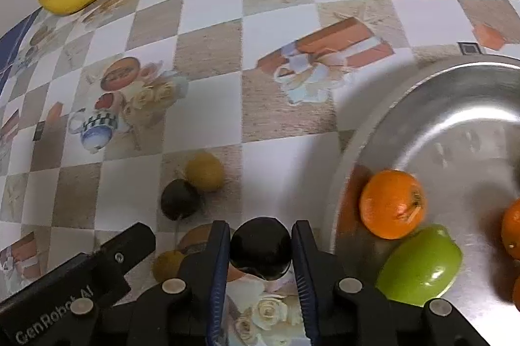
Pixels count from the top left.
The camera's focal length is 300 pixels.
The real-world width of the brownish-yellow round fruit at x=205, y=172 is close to 0.027 m.
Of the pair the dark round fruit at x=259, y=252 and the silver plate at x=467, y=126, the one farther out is the silver plate.
